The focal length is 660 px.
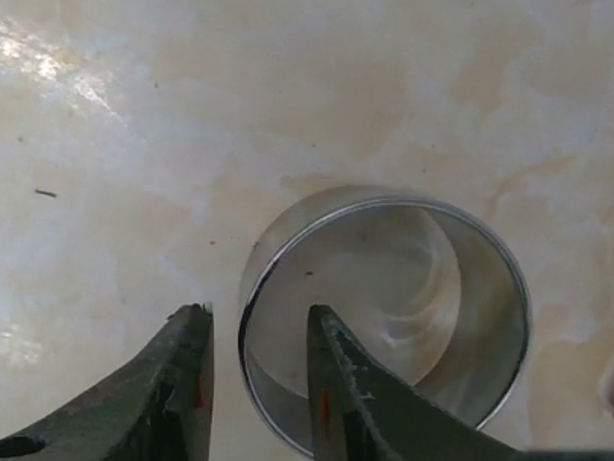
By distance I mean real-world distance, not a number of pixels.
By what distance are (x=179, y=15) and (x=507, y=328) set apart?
117 mm

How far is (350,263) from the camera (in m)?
0.186

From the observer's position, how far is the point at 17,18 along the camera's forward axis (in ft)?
0.528

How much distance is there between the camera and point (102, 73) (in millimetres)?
167

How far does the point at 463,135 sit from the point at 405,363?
6.8 centimetres

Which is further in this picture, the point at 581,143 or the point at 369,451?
the point at 581,143

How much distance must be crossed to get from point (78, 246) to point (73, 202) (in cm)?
1.2

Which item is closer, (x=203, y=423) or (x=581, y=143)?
(x=203, y=423)

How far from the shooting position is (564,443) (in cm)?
21.0

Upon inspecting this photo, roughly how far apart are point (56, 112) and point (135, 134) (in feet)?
0.068

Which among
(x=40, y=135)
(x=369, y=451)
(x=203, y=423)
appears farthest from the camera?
(x=40, y=135)

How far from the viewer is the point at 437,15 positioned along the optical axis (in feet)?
0.589

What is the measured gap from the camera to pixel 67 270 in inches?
6.85

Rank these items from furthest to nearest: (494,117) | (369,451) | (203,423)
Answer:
1. (494,117)
2. (203,423)
3. (369,451)

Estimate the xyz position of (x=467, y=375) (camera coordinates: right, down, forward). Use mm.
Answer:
(43, 39, 180)

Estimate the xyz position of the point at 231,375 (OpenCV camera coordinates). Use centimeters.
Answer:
(-2.2, 4.2, 18.7)

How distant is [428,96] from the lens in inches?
7.20

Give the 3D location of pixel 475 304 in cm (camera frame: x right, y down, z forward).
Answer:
(4.7, 2.1, 18.6)

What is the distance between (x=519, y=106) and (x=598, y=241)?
0.048 meters

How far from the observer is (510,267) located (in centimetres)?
16.9

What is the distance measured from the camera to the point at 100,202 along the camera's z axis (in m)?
0.172

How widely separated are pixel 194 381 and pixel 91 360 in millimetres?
82

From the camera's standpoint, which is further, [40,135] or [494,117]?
[494,117]
